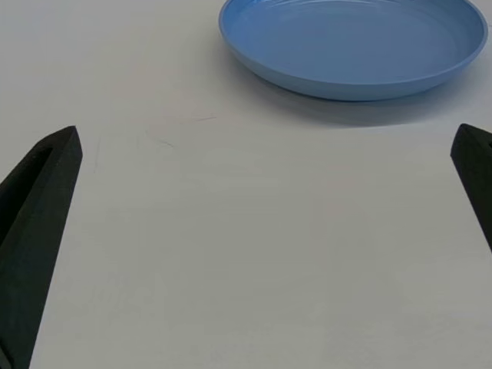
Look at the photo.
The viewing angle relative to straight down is 46°.
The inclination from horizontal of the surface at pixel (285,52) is 1°.
